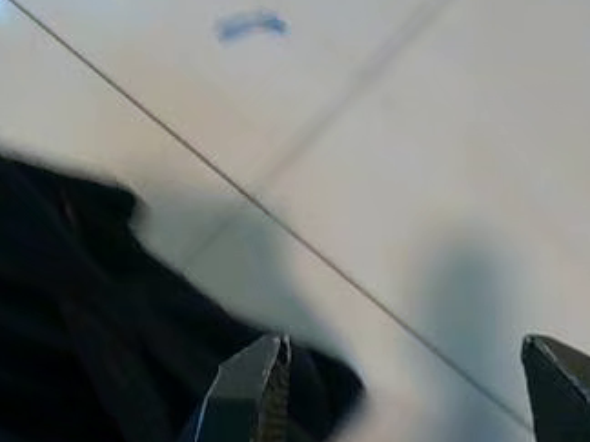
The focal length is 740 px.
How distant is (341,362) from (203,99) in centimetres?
36.3

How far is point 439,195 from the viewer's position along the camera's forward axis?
802 mm

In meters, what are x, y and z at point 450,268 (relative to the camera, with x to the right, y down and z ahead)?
(0.163, 0.050, 0.771)

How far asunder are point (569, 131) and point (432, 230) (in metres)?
0.19

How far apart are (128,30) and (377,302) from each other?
482 millimetres

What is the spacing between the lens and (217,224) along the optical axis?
845 mm

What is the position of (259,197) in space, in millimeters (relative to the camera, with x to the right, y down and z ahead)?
(-40, -26, 845)

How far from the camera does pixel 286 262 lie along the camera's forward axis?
811mm

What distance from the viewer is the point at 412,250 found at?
30.95 inches

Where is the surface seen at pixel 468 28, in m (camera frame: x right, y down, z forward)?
(0.202, -0.224, 0.862)

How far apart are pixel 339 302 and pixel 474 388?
0.542 ft

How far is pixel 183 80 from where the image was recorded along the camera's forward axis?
0.92 metres

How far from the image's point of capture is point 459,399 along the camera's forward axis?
0.72 meters

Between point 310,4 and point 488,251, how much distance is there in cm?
38.1

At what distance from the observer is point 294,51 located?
90.4 centimetres

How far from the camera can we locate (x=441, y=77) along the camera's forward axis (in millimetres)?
848

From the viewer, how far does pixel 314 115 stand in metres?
0.87

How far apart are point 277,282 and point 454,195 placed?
21.4 centimetres
